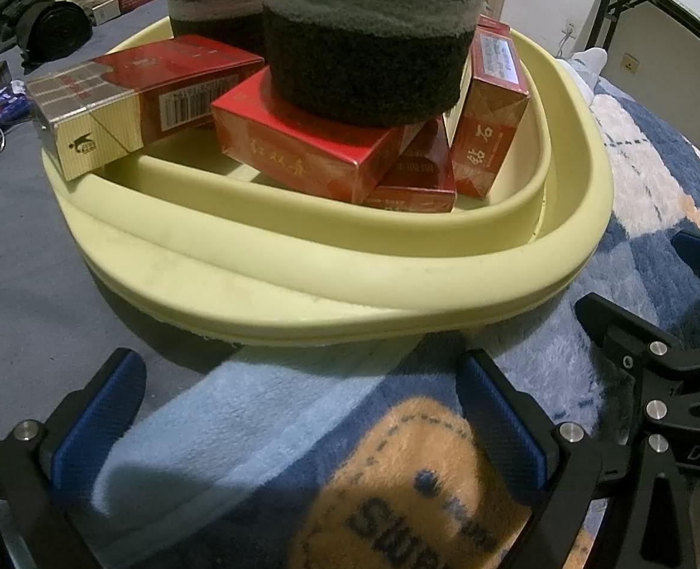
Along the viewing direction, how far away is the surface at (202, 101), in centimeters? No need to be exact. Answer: 10
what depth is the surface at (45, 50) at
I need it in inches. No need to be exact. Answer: 8
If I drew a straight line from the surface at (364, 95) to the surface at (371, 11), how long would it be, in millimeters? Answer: 23
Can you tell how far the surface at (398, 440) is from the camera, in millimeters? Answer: 102
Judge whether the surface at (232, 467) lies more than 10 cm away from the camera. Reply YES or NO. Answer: NO
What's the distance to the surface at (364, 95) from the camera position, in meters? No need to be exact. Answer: 0.08
